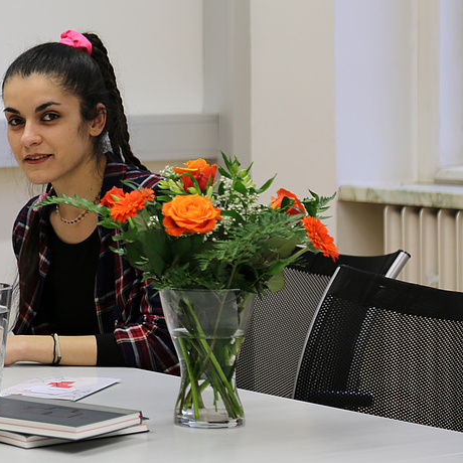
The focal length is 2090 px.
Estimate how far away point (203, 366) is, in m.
2.690
